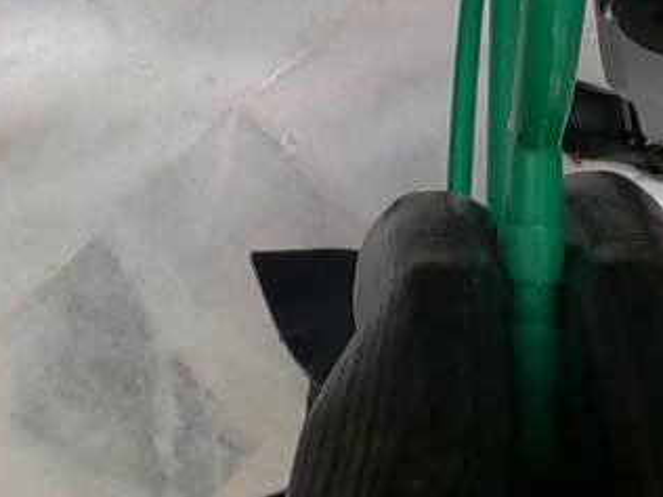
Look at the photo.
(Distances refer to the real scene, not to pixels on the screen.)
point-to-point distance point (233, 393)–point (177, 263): 128 millimeters.
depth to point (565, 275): 73 millimeters.
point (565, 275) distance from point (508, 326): 9 millimeters.
